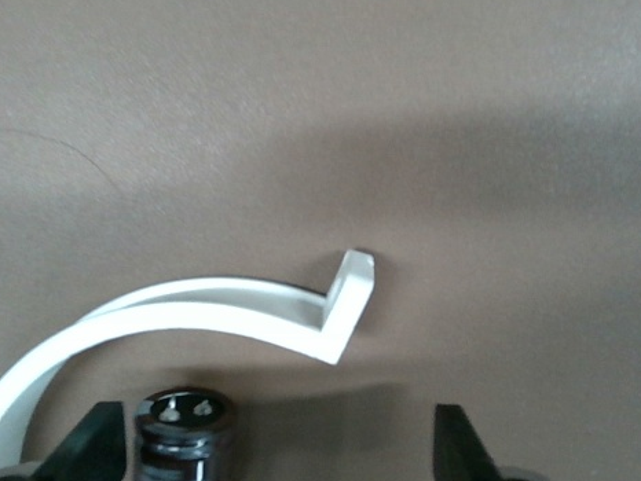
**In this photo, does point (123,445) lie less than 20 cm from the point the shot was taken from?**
yes

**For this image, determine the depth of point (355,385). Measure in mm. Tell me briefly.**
From the lens, point (355,385) is about 168 mm away.

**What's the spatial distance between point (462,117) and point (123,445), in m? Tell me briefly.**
The vector from point (462,117) to point (123,445) has a length of 0.134 m.

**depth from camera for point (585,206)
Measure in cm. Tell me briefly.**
Along the camera's viewing axis, point (585,206) is 15.5 cm out.

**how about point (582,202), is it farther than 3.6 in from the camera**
yes

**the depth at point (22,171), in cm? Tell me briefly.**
The distance between the lens and point (22,171) is 16.3 cm.

